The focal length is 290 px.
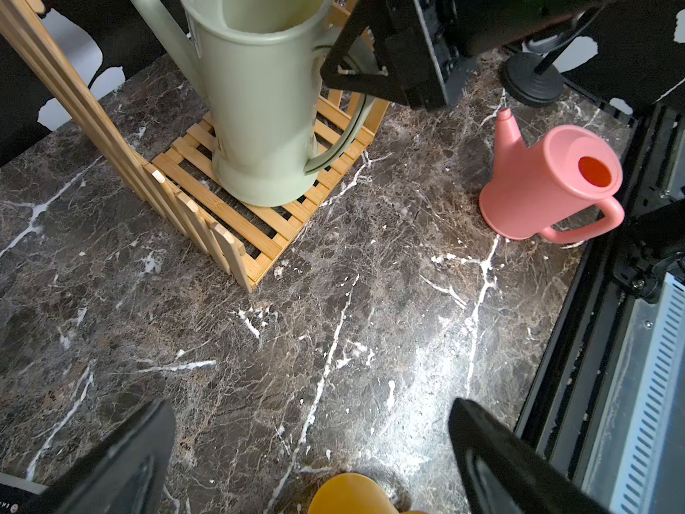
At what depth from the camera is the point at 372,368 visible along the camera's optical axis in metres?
0.36

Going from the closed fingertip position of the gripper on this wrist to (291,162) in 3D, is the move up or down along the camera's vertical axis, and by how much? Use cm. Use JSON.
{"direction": "up", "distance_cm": 14.5}

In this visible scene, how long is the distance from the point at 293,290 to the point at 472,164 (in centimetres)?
35.0

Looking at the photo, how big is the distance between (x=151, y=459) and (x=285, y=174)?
0.922 feet

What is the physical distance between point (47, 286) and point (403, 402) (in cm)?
44.5

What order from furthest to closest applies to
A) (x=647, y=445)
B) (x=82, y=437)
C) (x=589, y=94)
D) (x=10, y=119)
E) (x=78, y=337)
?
1. (x=589, y=94)
2. (x=647, y=445)
3. (x=10, y=119)
4. (x=78, y=337)
5. (x=82, y=437)

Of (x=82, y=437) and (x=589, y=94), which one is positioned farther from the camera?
(x=589, y=94)

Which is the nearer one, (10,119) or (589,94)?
(10,119)

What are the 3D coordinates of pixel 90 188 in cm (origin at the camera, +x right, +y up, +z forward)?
(-34.2, 8.7, 35.0)

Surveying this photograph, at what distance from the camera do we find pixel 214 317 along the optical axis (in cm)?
33.8

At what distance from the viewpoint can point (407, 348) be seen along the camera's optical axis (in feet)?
1.24

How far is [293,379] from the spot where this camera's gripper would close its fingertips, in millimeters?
261

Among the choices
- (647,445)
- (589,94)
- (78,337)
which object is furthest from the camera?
(589,94)

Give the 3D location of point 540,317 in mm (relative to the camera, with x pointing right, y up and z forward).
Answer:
(266, -77, 429)

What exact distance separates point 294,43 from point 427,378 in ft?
1.17

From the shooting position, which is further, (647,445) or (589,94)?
(589,94)

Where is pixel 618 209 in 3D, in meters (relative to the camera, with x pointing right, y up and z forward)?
(0.310, 0.051, 0.364)

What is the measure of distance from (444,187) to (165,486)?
50.2cm

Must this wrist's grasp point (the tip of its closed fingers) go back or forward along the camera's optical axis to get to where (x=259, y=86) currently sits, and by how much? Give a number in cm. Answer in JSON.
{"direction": "forward", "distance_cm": 12.0}

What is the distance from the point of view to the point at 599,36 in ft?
1.91

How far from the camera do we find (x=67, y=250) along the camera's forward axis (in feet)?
1.06

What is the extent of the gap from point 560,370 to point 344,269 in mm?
303

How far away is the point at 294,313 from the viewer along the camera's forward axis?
36.0 cm

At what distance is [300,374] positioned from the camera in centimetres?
34.1

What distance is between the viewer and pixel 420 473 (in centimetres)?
33.8

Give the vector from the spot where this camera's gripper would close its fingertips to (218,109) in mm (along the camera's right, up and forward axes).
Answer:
(-102, 174, 152)

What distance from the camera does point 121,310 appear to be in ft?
1.04
